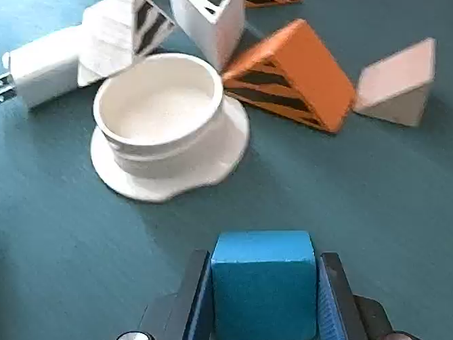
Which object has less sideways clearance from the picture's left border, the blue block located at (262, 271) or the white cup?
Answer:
the white cup
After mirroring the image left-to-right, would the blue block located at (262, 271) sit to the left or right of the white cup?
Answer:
left
